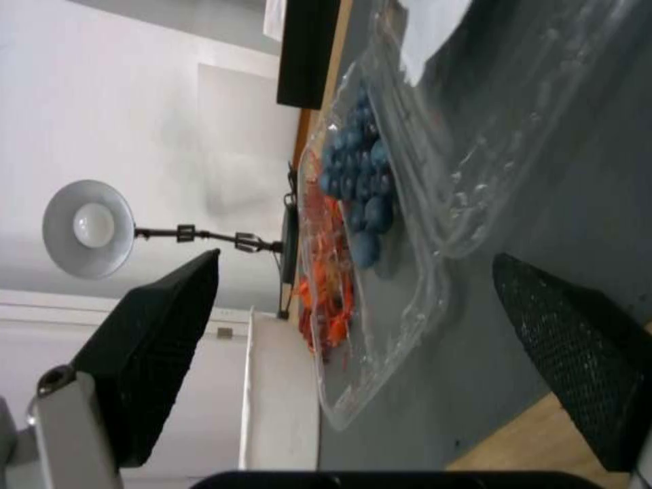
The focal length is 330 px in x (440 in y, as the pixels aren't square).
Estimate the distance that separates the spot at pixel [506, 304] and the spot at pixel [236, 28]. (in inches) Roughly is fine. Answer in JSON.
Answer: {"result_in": 29}
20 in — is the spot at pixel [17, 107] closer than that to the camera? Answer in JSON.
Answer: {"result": false}
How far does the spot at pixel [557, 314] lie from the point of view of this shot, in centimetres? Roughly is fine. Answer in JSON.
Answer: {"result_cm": 9}
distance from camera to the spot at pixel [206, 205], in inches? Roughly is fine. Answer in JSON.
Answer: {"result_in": 36}
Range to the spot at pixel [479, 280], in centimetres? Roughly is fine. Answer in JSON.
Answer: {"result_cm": 15}
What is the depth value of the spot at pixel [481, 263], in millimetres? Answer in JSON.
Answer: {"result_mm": 146}
